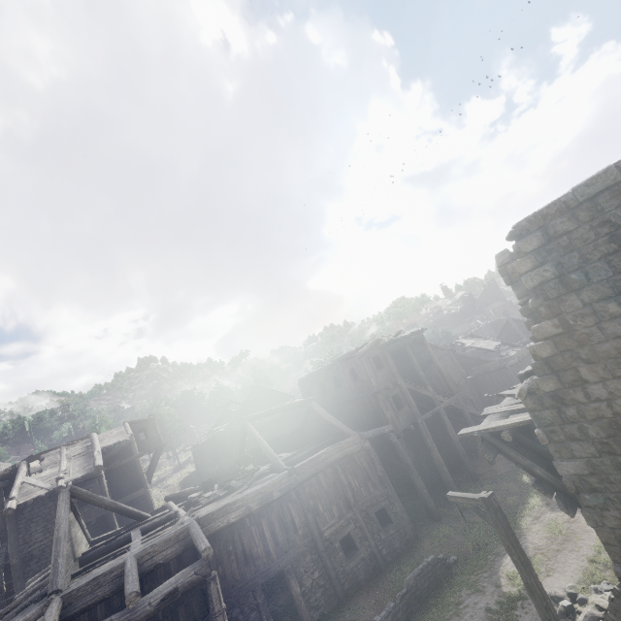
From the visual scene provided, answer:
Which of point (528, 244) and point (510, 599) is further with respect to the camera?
point (510, 599)

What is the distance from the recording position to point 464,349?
1407 inches

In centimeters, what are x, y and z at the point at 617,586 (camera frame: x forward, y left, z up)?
(781, -773, -695)

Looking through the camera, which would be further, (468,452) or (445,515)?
(468,452)

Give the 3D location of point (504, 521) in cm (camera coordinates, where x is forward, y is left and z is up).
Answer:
(793, -494, -539)

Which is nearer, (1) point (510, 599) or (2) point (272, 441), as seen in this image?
(1) point (510, 599)

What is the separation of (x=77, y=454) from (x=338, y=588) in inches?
870

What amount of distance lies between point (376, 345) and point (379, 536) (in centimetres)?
1091

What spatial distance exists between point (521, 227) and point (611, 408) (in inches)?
181

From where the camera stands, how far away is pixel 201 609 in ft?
38.4

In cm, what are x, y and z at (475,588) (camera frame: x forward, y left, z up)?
(1159, -617, -1037)

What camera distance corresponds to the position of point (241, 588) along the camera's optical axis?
12453 millimetres

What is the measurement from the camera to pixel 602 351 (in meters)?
6.98

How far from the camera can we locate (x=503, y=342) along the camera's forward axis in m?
32.2

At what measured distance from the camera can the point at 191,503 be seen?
17547 mm

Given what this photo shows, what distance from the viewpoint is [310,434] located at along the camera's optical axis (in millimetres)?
22547

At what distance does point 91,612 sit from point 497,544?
15.9 m

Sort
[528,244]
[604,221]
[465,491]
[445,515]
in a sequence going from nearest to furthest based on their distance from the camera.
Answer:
[604,221] → [528,244] → [445,515] → [465,491]

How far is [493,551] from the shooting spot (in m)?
13.1

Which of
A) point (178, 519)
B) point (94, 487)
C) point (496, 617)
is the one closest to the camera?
point (496, 617)

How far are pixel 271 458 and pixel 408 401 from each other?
982 cm

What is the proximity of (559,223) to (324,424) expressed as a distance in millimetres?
17253

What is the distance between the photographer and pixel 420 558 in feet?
48.7
